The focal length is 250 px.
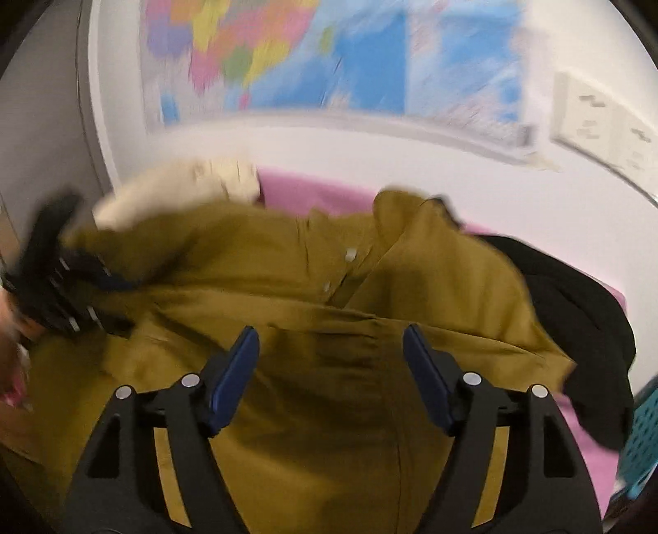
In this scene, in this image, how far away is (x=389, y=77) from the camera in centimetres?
23.7

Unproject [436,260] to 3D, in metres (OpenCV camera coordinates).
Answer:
(0.085, -0.005, 0.189)

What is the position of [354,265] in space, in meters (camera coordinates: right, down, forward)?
(0.026, -0.001, 0.251)

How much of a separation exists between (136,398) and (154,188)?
380 mm

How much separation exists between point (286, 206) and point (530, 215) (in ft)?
1.193

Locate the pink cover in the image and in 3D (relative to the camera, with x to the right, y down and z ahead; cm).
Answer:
(321, 192), at (-1.1, -11.4, 38.1)

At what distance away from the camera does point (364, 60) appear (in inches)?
9.30

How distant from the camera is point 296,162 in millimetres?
395

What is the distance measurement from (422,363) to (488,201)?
26.7 cm

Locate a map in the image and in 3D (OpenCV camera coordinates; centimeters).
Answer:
(329, 54), at (0.1, -28.1, 25.0)

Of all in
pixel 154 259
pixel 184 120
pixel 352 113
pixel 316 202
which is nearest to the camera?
pixel 154 259

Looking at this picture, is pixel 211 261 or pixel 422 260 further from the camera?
pixel 211 261

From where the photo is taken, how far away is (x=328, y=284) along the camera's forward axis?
237mm

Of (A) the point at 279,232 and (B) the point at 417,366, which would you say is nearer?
(B) the point at 417,366

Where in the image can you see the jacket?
[329, 410]

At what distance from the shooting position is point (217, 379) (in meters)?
0.070

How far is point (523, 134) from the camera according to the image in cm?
18.9

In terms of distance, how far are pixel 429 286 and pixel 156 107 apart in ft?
2.722

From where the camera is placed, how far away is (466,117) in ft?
0.718

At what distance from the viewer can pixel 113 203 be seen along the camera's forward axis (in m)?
0.317

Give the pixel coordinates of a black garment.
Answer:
(576,311)
